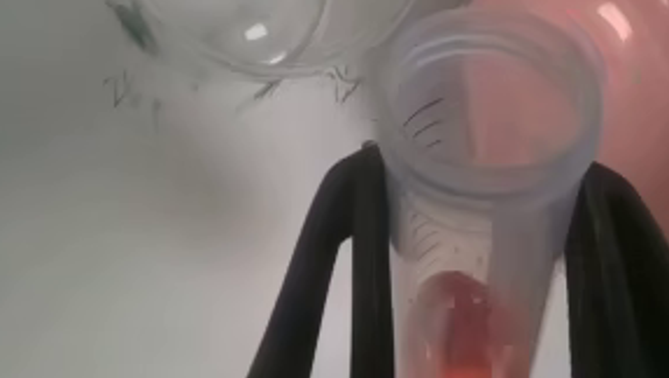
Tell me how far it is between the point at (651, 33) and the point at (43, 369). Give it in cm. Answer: 26.4 cm
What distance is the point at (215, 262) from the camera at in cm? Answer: 29.1 cm
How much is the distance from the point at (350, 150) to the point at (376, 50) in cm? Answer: 4.0 cm
